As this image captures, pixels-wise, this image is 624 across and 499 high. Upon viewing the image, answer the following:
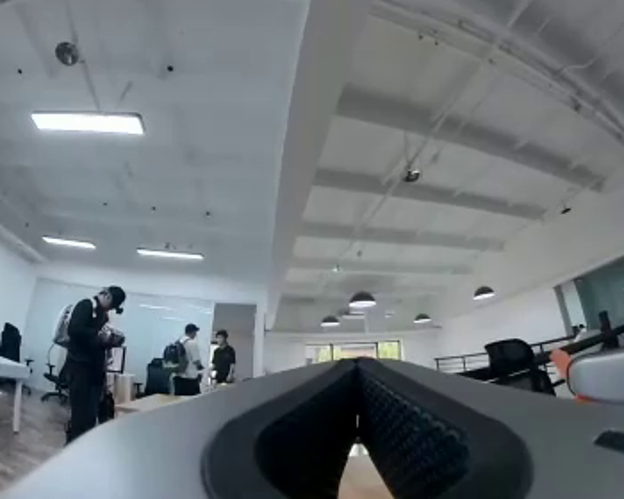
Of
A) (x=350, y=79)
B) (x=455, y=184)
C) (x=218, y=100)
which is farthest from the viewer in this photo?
(x=455, y=184)

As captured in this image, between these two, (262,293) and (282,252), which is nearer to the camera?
(282,252)

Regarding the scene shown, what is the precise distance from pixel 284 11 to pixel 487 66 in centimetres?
219.4

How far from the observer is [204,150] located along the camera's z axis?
145.14 inches

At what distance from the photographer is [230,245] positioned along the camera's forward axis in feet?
21.50

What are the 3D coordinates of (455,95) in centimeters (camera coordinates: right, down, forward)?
(163.0, -181.1, 255.9)

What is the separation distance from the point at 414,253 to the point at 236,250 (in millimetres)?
4442

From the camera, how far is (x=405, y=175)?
9.167 ft

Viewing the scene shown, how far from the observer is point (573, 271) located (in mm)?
4394

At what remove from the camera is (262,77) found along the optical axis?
8.609 ft

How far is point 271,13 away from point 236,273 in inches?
211.81

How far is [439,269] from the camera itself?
22.573 feet

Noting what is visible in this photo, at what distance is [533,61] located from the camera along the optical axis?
1.75 metres

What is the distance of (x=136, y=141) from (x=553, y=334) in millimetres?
8900

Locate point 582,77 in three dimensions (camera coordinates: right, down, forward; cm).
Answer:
(292.7, -191.4, 172.8)

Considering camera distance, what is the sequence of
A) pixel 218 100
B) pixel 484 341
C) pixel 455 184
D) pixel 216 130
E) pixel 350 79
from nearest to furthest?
pixel 350 79, pixel 218 100, pixel 216 130, pixel 455 184, pixel 484 341

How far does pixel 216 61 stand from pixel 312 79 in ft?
7.07

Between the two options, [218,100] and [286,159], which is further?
[218,100]

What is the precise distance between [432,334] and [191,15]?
8.06 metres

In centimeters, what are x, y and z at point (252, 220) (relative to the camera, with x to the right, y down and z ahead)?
(-122.8, -59.4, 551.1)

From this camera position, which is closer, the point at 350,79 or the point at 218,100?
the point at 350,79

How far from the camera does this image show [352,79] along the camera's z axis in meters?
2.58

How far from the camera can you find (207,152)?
371.9cm
